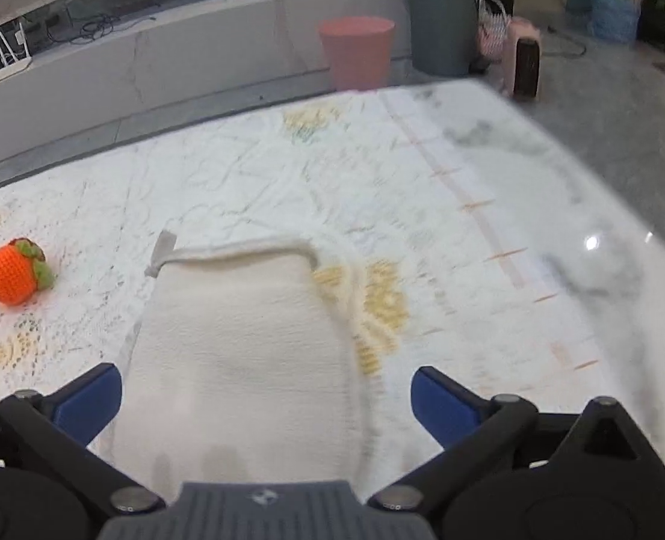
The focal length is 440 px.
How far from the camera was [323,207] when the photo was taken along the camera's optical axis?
30.4cm

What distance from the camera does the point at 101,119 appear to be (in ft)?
4.408

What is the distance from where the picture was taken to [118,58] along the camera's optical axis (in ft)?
4.017

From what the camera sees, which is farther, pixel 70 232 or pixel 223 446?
pixel 70 232

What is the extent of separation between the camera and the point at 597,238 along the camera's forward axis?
26.9 cm

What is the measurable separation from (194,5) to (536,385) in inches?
61.19

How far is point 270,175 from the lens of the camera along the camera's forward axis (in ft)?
1.108

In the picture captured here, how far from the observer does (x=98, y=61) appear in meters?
1.206

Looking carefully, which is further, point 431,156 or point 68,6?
point 68,6

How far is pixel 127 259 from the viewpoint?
28.4 cm

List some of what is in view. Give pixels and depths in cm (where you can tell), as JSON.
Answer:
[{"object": "tabletop", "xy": [594, 240], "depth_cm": 26.8}, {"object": "cream towelling drawstring pouch", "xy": [239, 339]}]

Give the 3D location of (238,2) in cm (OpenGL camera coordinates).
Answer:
(-28.0, 87.5, -126.6)

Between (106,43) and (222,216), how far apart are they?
127.1cm

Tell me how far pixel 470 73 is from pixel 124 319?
57.78 inches

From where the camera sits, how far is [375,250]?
10.69 inches

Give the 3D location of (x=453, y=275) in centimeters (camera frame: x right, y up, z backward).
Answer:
(7.0, -0.3, -25.4)

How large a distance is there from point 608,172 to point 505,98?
41.8 centimetres

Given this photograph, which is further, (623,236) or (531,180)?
(531,180)
